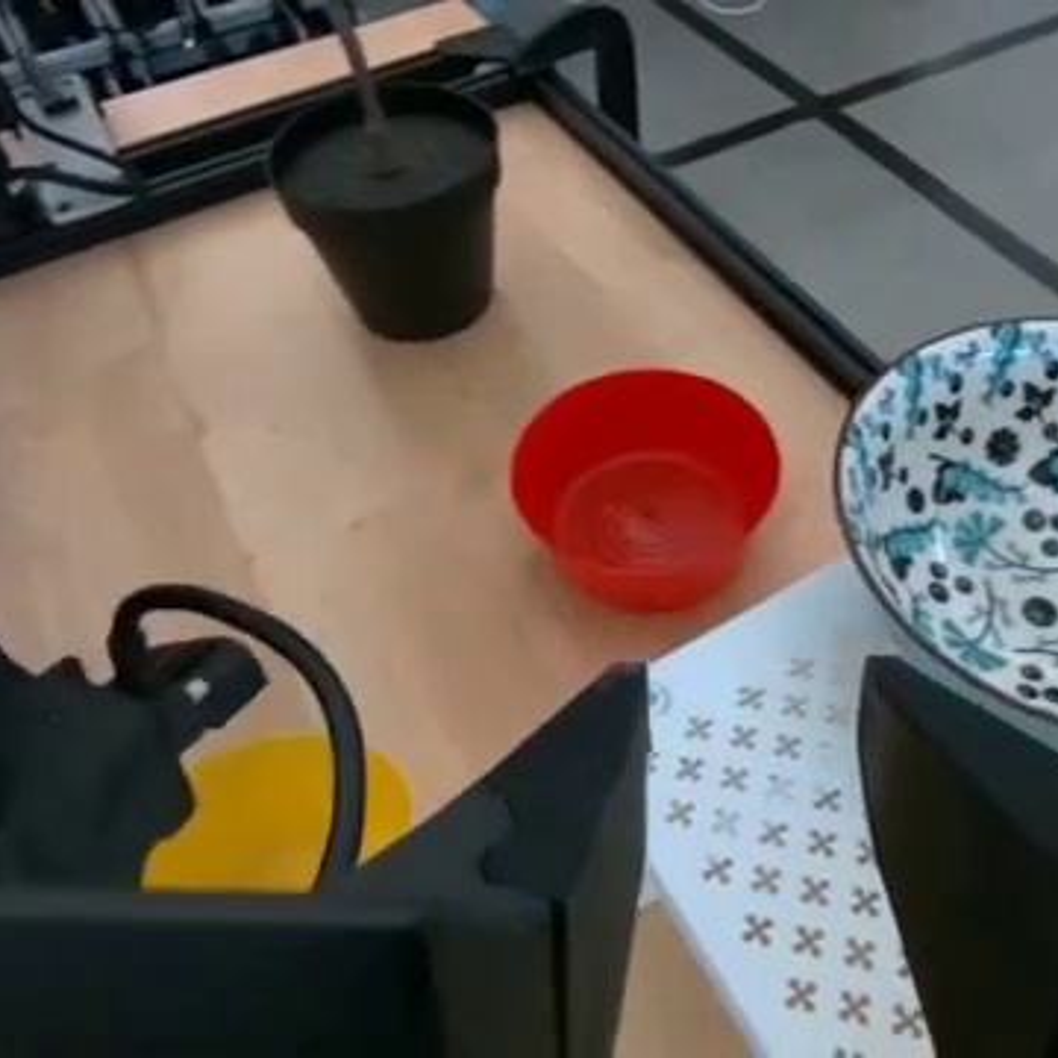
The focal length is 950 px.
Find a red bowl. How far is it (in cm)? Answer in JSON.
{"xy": [645, 456], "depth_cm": 46.9}
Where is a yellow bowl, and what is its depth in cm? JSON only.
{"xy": [248, 841], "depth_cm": 35.5}
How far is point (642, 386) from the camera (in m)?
0.449
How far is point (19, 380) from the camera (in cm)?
53.6
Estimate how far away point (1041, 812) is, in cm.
6.9
